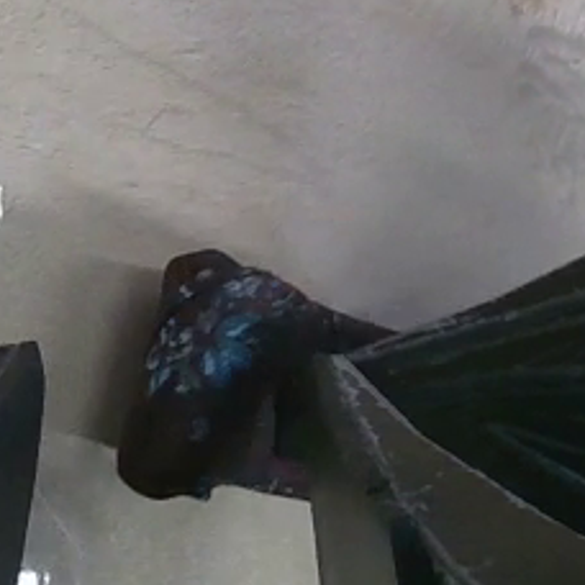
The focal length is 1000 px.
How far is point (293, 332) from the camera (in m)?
0.153
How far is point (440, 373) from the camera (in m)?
0.159
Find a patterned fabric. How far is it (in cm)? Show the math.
Position in the image: (237, 329)
Opposite edges: (181, 494), (285, 282)
Apparent size = √((285 − 181)² + (494 − 282)²) = 236 px
Actual size ≈ 3.5 cm
Depth = focal length × actual size ÷ apparent size = 1000 × 3.5 ÷ 236 = 14.8 cm
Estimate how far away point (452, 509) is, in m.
0.087
